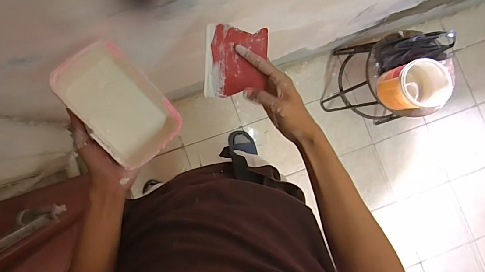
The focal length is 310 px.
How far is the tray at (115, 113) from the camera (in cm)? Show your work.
Edge pixels: (73, 55), (159, 152)
Physical span ≈ 20.0 cm
Span in the image = √((159 - 73)² + (152 - 55)²) = 130 px
Depth = focal length × physical span / span in the image = 310 × 20.0 / 130 = 47.7 cm
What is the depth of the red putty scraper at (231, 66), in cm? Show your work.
Edge pixels: (224, 24), (224, 97)
Physical span ≈ 12.3 cm
Span in the image = 97 - 24 = 73 px
Depth = focal length × physical span / span in the image = 310 × 12.3 / 73 = 52.2 cm
